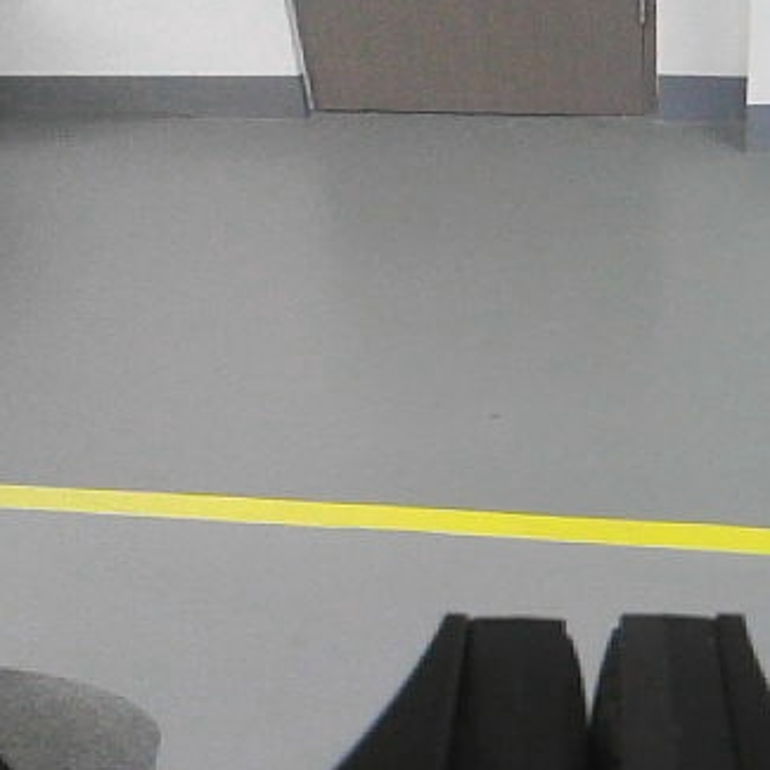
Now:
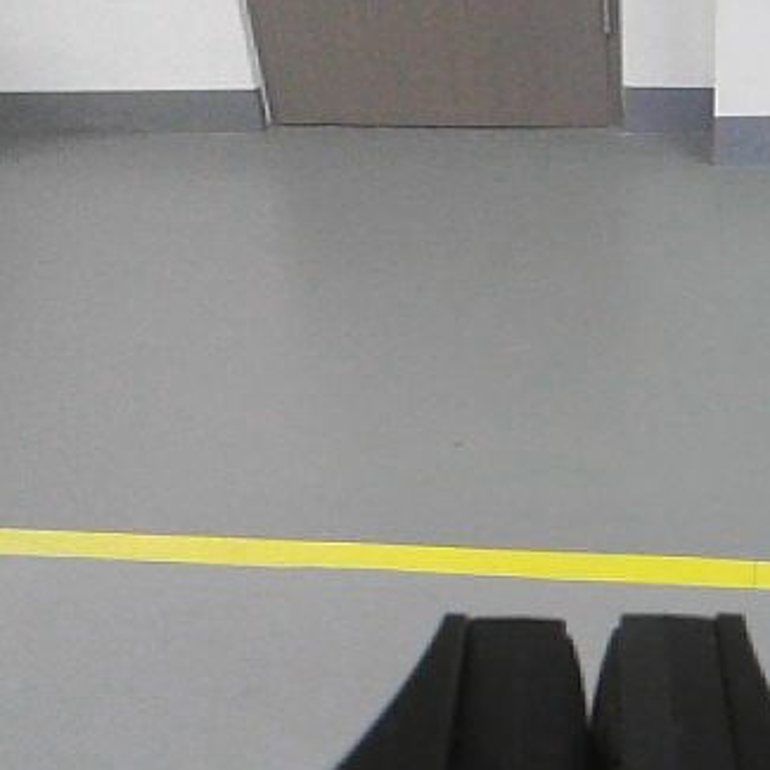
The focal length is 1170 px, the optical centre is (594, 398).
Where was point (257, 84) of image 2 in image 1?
[299, 70]
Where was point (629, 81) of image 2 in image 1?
[663, 70]
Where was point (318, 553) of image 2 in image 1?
[361, 514]
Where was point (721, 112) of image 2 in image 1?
[754, 100]
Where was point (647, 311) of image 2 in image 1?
[679, 292]
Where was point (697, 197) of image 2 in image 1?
[729, 184]
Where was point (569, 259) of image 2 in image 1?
[603, 242]
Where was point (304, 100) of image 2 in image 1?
[345, 87]
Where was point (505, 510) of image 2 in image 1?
[540, 478]
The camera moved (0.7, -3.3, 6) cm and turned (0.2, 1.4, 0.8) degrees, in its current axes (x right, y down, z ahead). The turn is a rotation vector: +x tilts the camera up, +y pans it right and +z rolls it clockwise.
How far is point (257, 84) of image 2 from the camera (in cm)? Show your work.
In image 1: (299, 70)
Lens distortion: small
Corrected for the turn = (299, 70) rotated by (-0.2, -1.4, -0.8) degrees = (264, 77)
Disparity in x = 264 - 257 = 7 px, too small to triangulate
Depth ~ 299.5 cm
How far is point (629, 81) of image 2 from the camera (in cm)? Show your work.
In image 1: (663, 70)
Lens distortion: small
Corrected for the turn = (663, 70) rotated by (-0.2, -1.4, -0.8) degrees = (630, 74)
Disparity in y = 74 - 81 = -7 px, too small to triangulate
Depth ~ 285.7 cm
